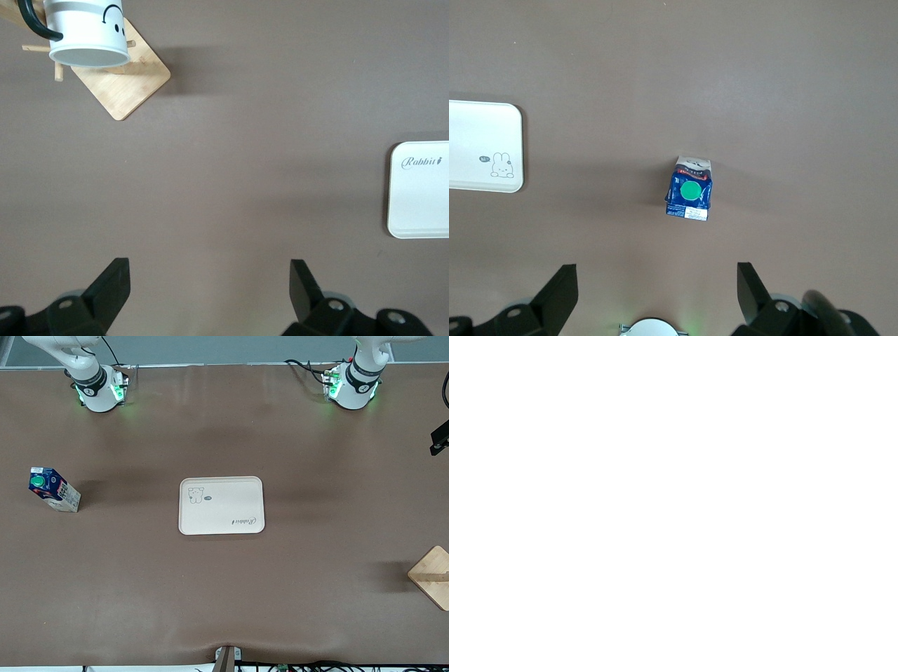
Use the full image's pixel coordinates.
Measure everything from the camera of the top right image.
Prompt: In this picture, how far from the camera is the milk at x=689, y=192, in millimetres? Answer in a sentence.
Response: The milk at x=689, y=192 appears at a camera distance of 457 millimetres.

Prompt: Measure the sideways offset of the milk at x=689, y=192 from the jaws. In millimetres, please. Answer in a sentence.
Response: Seen from the wrist camera, the milk at x=689, y=192 is offset from the fingertips by 37 millimetres right.

